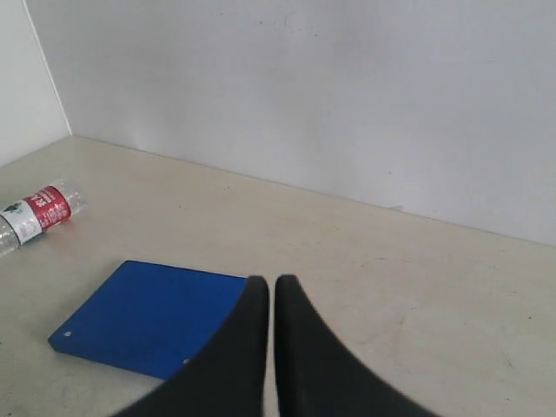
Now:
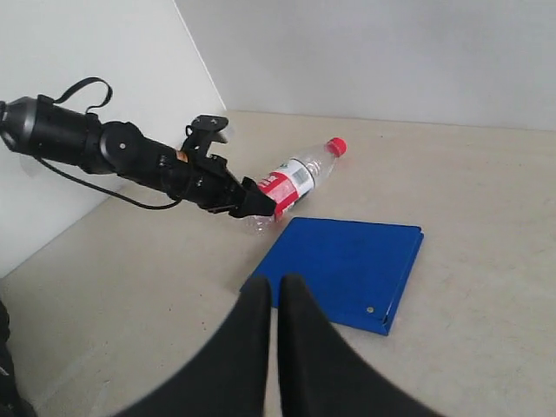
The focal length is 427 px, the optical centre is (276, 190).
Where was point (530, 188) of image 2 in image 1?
[341, 250]
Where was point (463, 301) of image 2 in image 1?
hidden
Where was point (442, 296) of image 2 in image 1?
hidden
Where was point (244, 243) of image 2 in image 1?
[64, 285]
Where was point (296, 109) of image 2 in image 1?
[148, 147]
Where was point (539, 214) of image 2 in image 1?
[345, 273]
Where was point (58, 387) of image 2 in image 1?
out of view
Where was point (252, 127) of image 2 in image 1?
[97, 158]
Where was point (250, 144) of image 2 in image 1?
[92, 176]
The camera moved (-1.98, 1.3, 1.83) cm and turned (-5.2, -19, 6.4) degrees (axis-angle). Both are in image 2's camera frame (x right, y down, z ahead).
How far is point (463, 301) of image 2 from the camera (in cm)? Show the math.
Match in image 1: hidden, so can't triangulate
Depth by eye ≈ 44.6 cm
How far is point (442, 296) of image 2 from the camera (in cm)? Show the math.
Match in image 1: hidden, so can't triangulate
Depth by eye ≈ 45.9 cm
